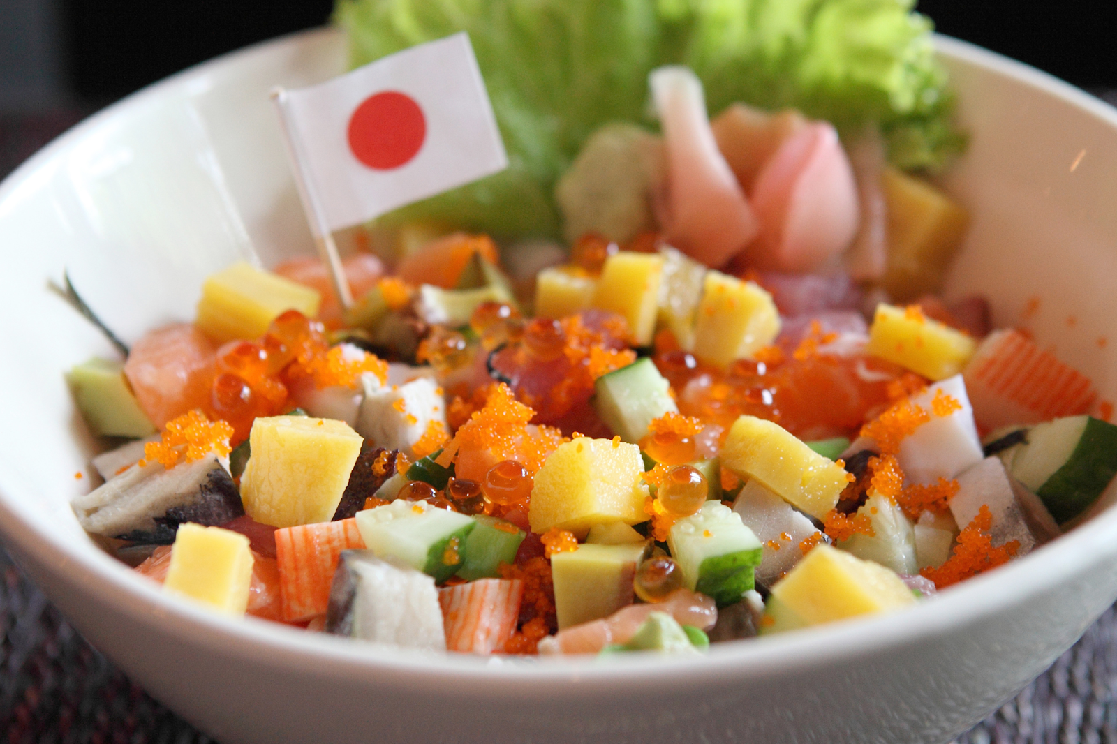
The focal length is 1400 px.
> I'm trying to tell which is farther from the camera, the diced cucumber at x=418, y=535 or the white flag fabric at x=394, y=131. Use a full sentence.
Ranking the diced cucumber at x=418, y=535 and the white flag fabric at x=394, y=131 by depth, the farther comes out as the white flag fabric.
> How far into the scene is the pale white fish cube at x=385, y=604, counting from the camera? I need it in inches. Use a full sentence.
From the viewpoint of this photo, the pale white fish cube at x=385, y=604 is 6.7 inches away.
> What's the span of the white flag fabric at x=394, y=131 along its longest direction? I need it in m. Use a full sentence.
Tip to tip, the white flag fabric at x=394, y=131 measures about 0.035 metres.
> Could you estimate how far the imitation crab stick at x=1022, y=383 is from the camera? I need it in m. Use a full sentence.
The imitation crab stick at x=1022, y=383 has a depth from the camera of 0.223 metres.
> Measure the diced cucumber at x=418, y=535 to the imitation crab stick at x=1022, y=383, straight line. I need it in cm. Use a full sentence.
Going straight from the diced cucumber at x=418, y=535 to the imitation crab stick at x=1022, y=383 covers 10.3 centimetres.
